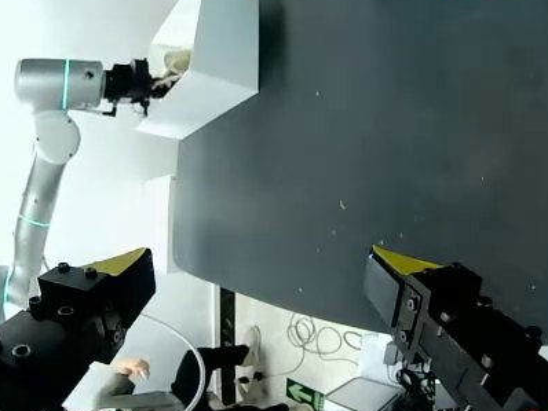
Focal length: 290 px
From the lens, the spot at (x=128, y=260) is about 99 millimetres away.
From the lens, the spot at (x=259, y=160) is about 493 millimetres away.
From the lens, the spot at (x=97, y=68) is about 427 millimetres away.
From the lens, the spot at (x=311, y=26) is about 402 millimetres away.
